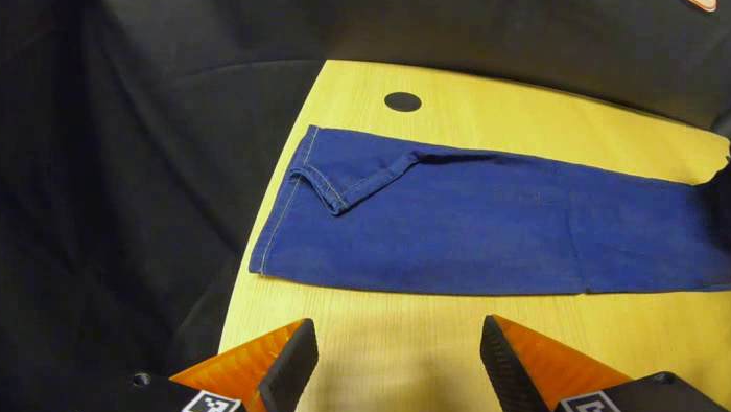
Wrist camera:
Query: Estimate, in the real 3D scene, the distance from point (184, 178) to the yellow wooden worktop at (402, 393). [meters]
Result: about 0.671 m
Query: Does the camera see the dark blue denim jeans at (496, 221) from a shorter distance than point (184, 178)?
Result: yes
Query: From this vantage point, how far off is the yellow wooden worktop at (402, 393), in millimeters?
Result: about 220 mm
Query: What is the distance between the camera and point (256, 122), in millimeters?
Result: about 648 mm
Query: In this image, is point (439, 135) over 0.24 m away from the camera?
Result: yes
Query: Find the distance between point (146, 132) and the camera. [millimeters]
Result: about 547 mm
